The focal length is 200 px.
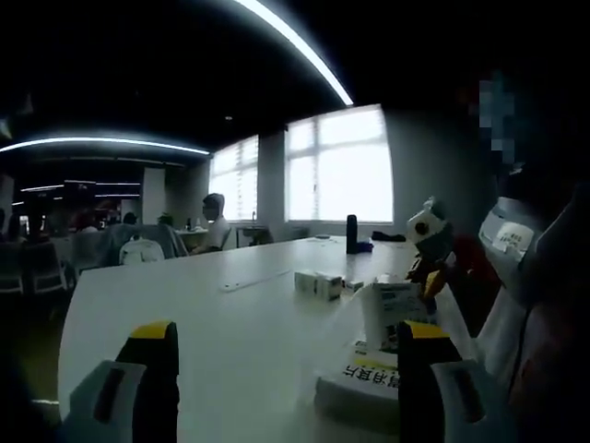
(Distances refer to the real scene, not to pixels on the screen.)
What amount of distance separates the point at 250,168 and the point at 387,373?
3.984 metres

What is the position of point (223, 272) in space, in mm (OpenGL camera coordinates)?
(-257, -143, -692)

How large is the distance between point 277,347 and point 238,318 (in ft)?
0.400

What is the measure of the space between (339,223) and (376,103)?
1948 mm

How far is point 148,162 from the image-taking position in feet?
14.628

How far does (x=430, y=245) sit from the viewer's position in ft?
0.946

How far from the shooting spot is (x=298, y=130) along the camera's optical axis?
10.108 feet

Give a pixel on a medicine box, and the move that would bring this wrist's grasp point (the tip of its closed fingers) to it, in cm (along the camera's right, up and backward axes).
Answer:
(391, 311), offset (12.0, -4.0, -7.3)

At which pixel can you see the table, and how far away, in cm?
(230,322), 34.1 cm

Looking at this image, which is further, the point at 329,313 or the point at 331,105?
the point at 331,105

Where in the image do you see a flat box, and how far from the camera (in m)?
(369, 377), 0.126 m

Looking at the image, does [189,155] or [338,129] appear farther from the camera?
[189,155]

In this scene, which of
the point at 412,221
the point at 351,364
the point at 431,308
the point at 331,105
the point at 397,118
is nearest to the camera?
the point at 351,364

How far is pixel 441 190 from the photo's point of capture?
1873 mm

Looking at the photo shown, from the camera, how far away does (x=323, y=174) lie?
2.895 meters

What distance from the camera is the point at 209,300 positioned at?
43.9 cm

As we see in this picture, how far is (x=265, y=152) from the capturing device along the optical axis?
343.0 cm

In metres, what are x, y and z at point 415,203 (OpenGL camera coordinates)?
(1.564, 0.394, -2.113)

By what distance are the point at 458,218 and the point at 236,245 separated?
12.045 feet

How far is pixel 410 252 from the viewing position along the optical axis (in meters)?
1.052
